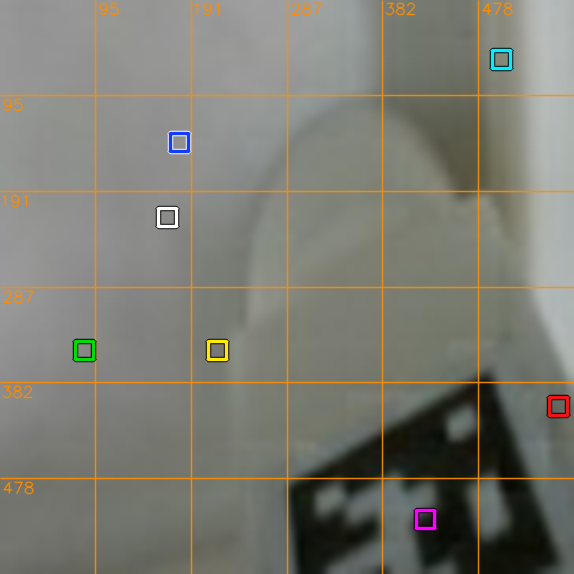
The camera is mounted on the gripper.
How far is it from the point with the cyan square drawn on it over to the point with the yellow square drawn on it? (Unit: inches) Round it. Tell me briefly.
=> Somewhere around 2 in.
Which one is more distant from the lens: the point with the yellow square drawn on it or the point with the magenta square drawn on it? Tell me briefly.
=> That would be the point with the yellow square drawn on it.
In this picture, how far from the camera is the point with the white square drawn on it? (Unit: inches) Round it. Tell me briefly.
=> The point with the white square drawn on it sits about 6 in away.
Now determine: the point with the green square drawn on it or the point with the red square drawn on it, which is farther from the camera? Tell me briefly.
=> The point with the green square drawn on it, by depth.
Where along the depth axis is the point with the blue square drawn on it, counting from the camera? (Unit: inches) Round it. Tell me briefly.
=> Close to 5 in.
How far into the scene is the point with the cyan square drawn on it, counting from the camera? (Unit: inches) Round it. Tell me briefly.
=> Roughly 5 in from the viewpoint.
